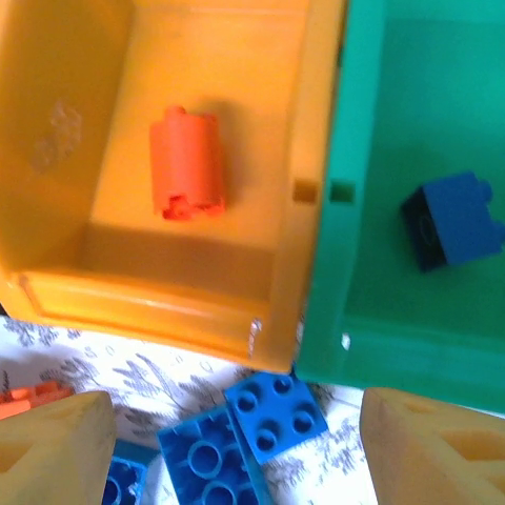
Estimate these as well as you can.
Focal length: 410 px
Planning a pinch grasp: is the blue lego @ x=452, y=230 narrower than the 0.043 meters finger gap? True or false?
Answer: true
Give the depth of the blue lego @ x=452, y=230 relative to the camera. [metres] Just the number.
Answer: 0.144
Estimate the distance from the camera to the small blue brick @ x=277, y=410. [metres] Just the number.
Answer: 0.162
